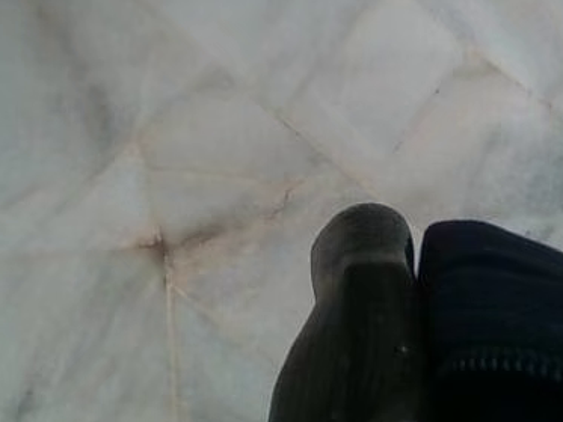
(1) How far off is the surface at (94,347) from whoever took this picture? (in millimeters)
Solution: I'd say 719 mm.
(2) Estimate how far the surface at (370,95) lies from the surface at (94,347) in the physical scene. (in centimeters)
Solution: About 44.4 cm apart.
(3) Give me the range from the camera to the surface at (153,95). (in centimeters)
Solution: 80.1 cm.
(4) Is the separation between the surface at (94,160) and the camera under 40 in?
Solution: yes
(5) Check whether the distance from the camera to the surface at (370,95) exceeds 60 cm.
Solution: yes
